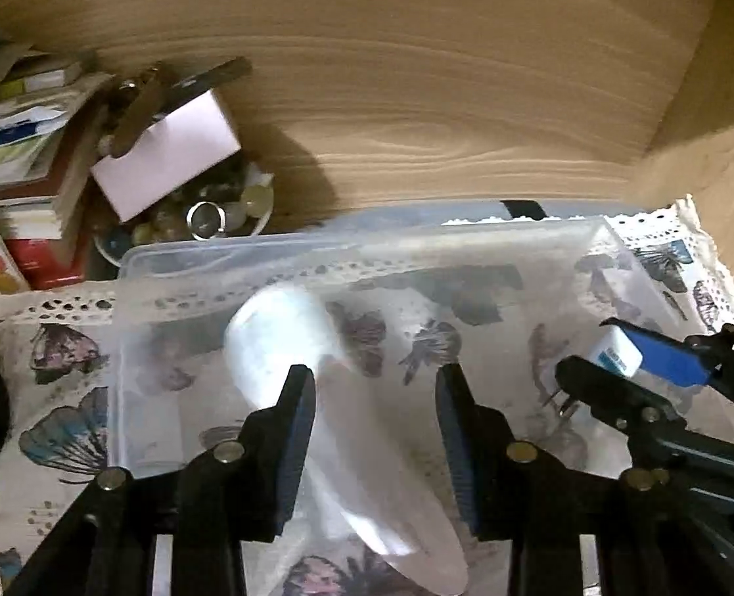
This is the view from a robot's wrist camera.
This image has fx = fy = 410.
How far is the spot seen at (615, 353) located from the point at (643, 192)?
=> 34.3 centimetres.
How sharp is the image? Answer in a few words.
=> Slightly soft and grainy
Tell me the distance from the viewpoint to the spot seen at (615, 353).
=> 15.0 centimetres.
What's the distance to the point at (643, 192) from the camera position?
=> 37.8 centimetres.
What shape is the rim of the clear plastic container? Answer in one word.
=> Rectangular
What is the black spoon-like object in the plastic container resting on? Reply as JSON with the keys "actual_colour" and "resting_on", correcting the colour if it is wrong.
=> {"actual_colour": "white", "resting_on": "the bottom of the clear plastic container"}
